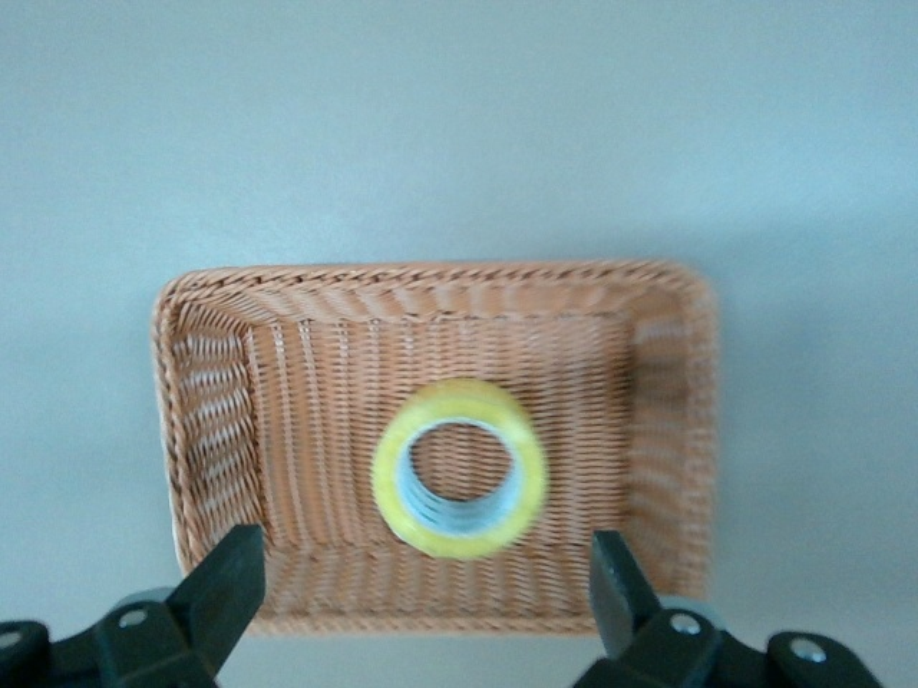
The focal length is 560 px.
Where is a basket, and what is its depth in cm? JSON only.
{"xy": [289, 366], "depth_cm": 39.9}
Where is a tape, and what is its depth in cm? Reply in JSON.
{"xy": [441, 526], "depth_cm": 37.2}
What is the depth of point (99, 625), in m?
0.104
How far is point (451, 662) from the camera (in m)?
0.436
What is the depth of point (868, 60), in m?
0.362
